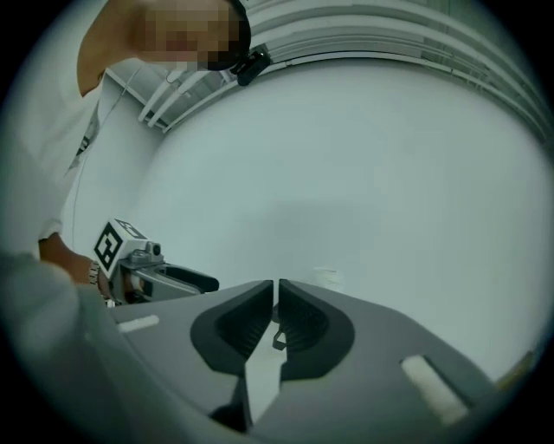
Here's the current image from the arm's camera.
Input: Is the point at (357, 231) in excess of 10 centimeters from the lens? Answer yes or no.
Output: Yes
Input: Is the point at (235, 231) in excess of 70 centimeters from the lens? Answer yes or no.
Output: No
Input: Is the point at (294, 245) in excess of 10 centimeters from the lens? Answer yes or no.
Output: Yes
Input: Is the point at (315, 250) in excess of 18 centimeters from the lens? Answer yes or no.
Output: Yes
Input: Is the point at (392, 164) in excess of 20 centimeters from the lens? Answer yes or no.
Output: Yes
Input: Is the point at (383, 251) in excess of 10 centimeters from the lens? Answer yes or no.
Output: Yes
